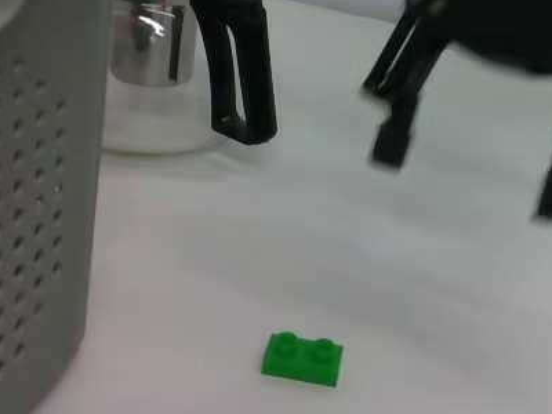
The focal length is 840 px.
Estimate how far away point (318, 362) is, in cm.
34.6
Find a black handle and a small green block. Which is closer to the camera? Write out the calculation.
Black handle: at (222, 6), depth ≈ 47.9 cm
Small green block: at (300, 359), depth ≈ 34.7 cm
Comparison: 34.7 < 47.9
Closer to the camera: small green block
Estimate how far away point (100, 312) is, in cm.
37.1
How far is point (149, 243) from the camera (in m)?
0.428
